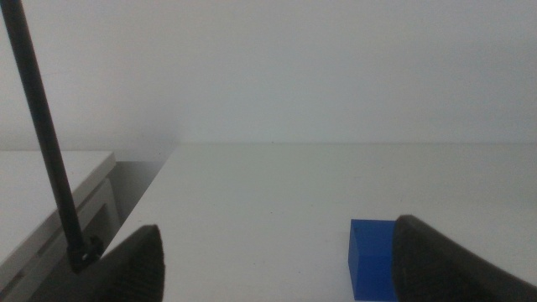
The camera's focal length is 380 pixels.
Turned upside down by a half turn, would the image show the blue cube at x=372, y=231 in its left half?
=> yes
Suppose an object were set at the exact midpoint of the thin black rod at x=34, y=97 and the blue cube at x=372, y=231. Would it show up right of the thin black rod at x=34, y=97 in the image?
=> yes
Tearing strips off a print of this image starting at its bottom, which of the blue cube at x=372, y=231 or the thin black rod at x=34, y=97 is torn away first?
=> the blue cube
